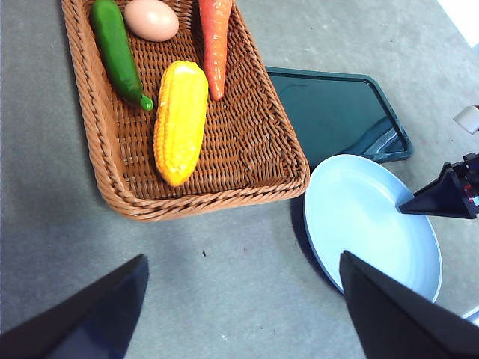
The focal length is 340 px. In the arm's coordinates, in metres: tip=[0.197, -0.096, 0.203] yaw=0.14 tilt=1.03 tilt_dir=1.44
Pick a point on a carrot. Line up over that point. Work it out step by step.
Carrot: pixel (215, 11)
Where the gripper would land: (151, 346)
Gap right in the picture ≈ 0.004 m
Gap up in the picture ≈ 0.329 m
Picture right, in the arm's axes = (cos(yaw), sin(yaw)) = (cos(0.14), sin(0.14)) = (0.990, 0.140)
Picture up, in the arm's axes = (-sin(yaw), cos(yaw)) = (-0.140, 0.990)
Move = gap right × picture right + gap up × picture up = 0.004 × (0.990, 0.140) + 0.329 × (-0.140, 0.990) = (-0.042, 0.326) m
Goal = tip + move = (0.197, -0.096) + (-0.042, 0.326) = (0.155, 0.230) m
Length of the move = √((-0.042)² + 0.326²) = 0.329 m
Already lined up (within 0.02 m)? 0.329 ≥ 0.02, so no
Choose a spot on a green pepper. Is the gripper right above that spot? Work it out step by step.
Green pepper: pixel (105, 15)
Where the gripper would land: (151, 346)
Gap right in the picture ≈ -0.102 m
Gap up in the picture ≈ 0.283 m
Picture right, in the arm's axes = (cos(yaw), sin(yaw)) = (cos(0.14), sin(0.14)) = (0.990, 0.140)
Picture up, in the arm's axes = (-sin(yaw), cos(yaw)) = (-0.140, 0.990)
Move = gap right × picture right + gap up × picture up = -0.102 × (0.990, 0.140) + 0.283 × (-0.140, 0.990) = (-0.141, 0.266) m
Goal = tip + move = (0.197, -0.096) + (-0.141, 0.266) = (0.056, 0.170) m
Length of the move = √((-0.141)² + 0.266²) = 0.301 m
Lined up (within 0.02 m)? 0.301 ≥ 0.02, so no
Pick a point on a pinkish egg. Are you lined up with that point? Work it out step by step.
Pinkish egg: pixel (152, 20)
Where the gripper would land: (151, 346)
Gap right in the picture ≈ -0.059 m
Gap up in the picture ≈ 0.305 m
Picture right, in the arm's axes = (cos(yaw), sin(yaw)) = (cos(0.14), sin(0.14)) = (0.990, 0.140)
Picture up, in the arm's axes = (-sin(yaw), cos(yaw)) = (-0.140, 0.990)
Move = gap right × picture right + gap up × picture up = -0.059 × (0.990, 0.140) + 0.305 × (-0.140, 0.990) = (-0.101, 0.294) m
Goal = tip + move = (0.197, -0.096) + (-0.101, 0.294) = (0.096, 0.198) m
Length of the move = √((-0.101)² + 0.294²) = 0.311 m
Lined up (within 0.02 m)? 0.311 ≥ 0.02, so no
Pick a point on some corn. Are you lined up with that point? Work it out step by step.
Corn: pixel (183, 89)
Where the gripper would land: (151, 346)
Gap right in the picture ≈ -0.016 m (measured in the arm's xy plane; from this camera angle, the point appears right of the landing spot)
Gap up in the picture ≈ 0.208 m
Picture right, in the arm's axes = (cos(yaw), sin(yaw)) = (cos(0.14), sin(0.14)) = (0.990, 0.140)
Picture up, in the arm's axes = (-sin(yaw), cos(yaw)) = (-0.140, 0.990)
Move = gap right × picture right + gap up × picture up = -0.016 × (0.990, 0.140) + 0.208 × (-0.140, 0.990) = (-0.045, 0.204) m
Goal = tip + move = (0.197, -0.096) + (-0.045, 0.204) = (0.152, 0.108) m
Length of the move = √((-0.045)² + 0.204²) = 0.209 m
Lined up (within 0.02 m)? 0.209 ≥ 0.02, so no
